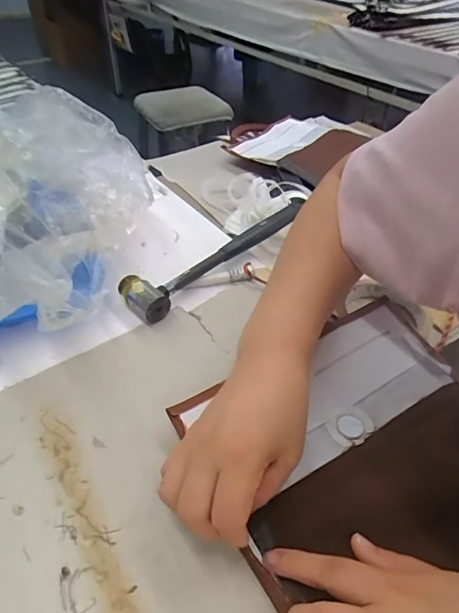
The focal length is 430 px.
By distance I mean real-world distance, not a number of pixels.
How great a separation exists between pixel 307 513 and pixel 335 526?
0.019 metres

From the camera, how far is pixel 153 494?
30.8 centimetres

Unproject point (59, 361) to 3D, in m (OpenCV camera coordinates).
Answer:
(-0.154, 0.050, 0.393)

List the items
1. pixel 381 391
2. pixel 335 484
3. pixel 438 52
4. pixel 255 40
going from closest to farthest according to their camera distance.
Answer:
pixel 335 484
pixel 381 391
pixel 438 52
pixel 255 40

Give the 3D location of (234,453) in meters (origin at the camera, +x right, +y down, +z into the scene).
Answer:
(0.003, 0.085, 0.251)

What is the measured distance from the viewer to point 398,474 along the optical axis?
30.4 cm

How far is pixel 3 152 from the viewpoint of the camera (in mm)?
353

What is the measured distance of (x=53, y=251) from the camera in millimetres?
390

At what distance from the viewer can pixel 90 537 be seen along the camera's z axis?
0.289 m

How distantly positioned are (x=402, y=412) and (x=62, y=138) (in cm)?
37.8

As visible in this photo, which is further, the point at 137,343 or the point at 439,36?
the point at 439,36

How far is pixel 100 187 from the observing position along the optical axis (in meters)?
0.424

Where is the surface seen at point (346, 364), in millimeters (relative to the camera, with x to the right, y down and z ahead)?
(100, 50, 371)

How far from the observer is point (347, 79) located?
55.93 inches

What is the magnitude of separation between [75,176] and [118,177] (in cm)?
5.3

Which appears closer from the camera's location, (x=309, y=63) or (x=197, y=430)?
(x=197, y=430)

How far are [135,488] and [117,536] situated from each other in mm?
32

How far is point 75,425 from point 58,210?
0.631 ft

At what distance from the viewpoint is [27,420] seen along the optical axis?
352 millimetres

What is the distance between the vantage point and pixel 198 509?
257mm

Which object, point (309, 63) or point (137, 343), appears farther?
point (309, 63)

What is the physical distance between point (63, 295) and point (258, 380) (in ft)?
0.542

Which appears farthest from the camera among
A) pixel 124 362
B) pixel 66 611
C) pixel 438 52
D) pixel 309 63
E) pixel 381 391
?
pixel 309 63
